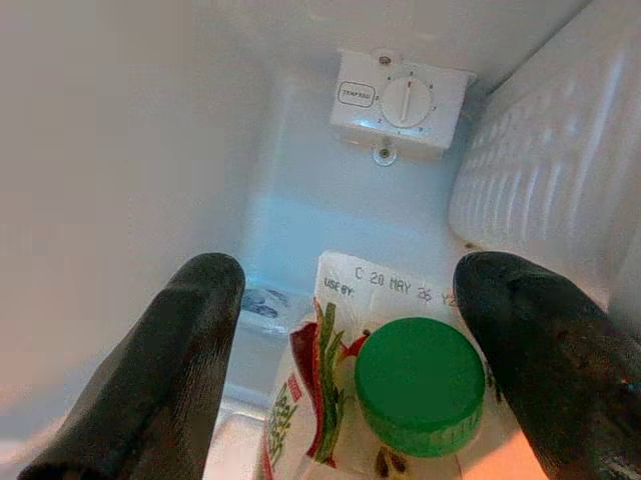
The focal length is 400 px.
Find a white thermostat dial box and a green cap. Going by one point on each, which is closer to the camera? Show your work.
White thermostat dial box: pixel (404, 105), depth: about 24.7 cm
Green cap: pixel (419, 370), depth: about 8.1 cm
Compare the depths: 8.1 < 24.7
Answer: green cap
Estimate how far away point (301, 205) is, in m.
0.296
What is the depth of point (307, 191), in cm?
29.4
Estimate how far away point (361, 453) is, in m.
0.080
